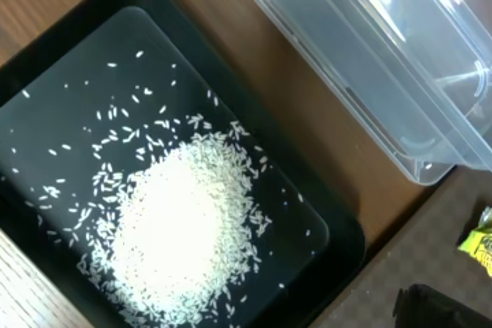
Input: Work out how far left or right the black tray seen at x=26, y=125 is from the claw. In centimetres, please. A rough figure will do. Don't use digits.
Output: Left: twelve centimetres.
Input: Approach-axis distance from fingertips to the rice seen at x=183, y=222, please. In centimetres, please. A rough figure will do. Don't use digits.
Output: Twenty-one centimetres.
Input: Does the TCP fall short of the black tray seen at x=26, y=125 after 40 centimetres along its heading?
Output: No.
